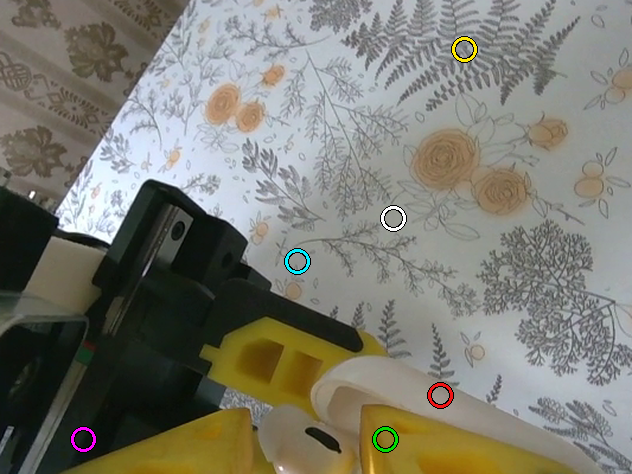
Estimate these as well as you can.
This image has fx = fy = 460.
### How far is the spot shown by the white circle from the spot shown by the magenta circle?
Roughly 21.6 cm

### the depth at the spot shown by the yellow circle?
Roughly 30.3 cm

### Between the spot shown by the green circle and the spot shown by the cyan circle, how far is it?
Roughly 25.0 cm

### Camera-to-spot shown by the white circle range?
Roughly 29.4 cm

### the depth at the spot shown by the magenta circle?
Roughly 12.2 cm

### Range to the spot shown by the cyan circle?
Roughly 32.2 cm

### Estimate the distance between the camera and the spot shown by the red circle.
Roughly 8.6 cm

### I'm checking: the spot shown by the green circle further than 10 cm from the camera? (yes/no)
No

